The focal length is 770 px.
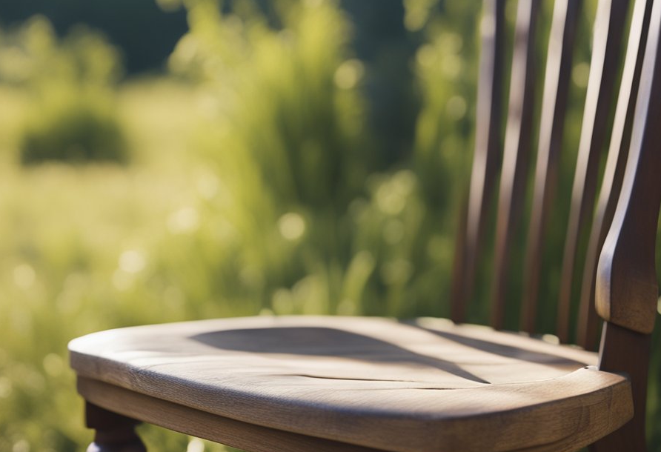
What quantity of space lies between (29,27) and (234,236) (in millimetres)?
3567

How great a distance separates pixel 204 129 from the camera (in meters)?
2.22

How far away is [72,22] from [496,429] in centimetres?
636

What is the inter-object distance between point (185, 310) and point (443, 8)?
5.25ft

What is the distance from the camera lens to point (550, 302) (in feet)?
4.77

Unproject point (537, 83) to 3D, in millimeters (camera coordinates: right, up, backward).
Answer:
(481, 332, -1770)

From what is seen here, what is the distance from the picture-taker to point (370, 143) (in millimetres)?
2320

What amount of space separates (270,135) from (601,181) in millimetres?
907

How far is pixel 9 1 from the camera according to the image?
609 centimetres

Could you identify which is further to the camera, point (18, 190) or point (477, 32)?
point (18, 190)

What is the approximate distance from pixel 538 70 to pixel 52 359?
1.31 metres

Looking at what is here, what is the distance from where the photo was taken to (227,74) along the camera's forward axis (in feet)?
7.12

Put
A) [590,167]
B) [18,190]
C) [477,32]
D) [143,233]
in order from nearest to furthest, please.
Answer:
[590,167] → [477,32] → [143,233] → [18,190]

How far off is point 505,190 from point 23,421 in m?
1.21

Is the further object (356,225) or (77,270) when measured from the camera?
(77,270)

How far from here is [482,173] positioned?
43.1 inches

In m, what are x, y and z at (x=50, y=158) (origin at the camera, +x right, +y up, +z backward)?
(-1.65, 0.40, -4.59)

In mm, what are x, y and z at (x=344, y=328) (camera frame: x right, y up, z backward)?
(19, -134, -1011)

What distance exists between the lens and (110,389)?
0.84 metres

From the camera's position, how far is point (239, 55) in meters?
2.19

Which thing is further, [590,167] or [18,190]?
[18,190]

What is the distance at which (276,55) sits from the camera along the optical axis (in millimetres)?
2107

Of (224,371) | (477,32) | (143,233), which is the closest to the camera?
(224,371)
